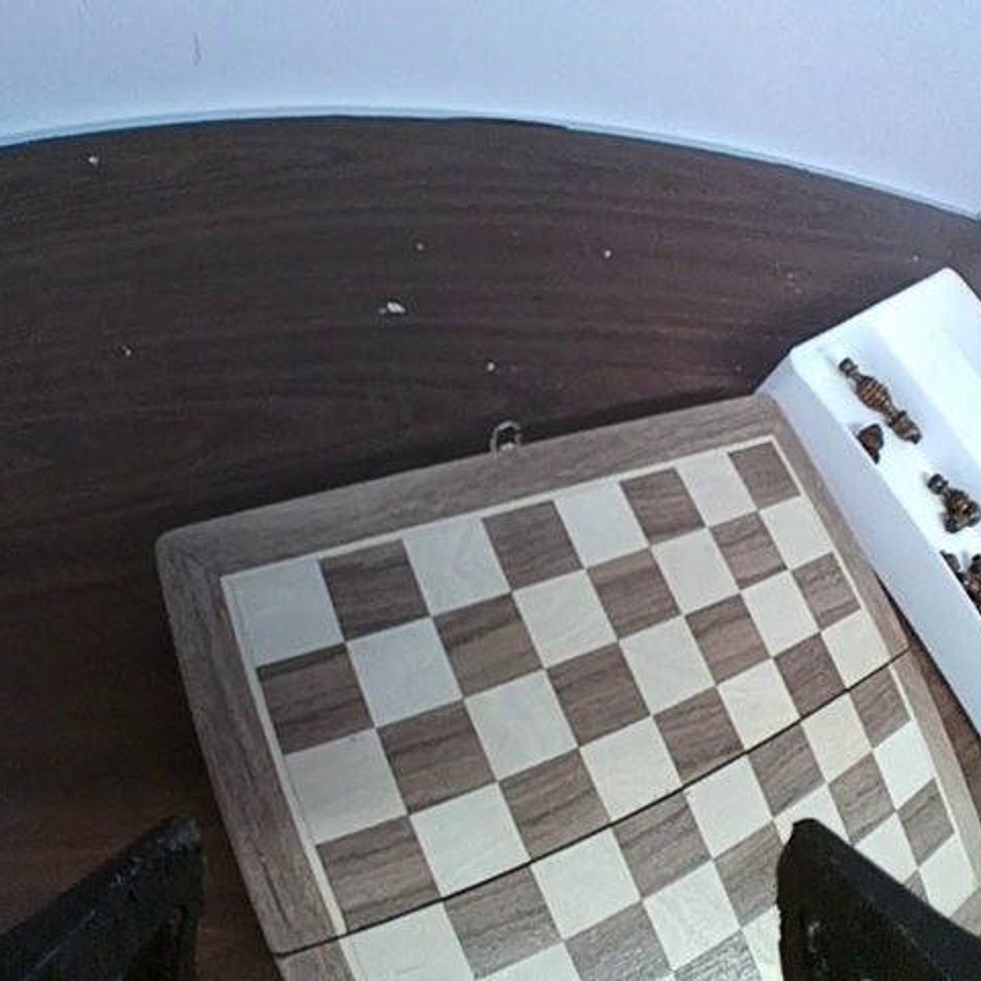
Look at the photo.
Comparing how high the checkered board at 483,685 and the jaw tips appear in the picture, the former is higher.
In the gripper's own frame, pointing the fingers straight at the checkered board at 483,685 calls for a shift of 3 millimeters to the left and 58 millimeters down.
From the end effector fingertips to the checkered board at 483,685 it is 131 millimeters.
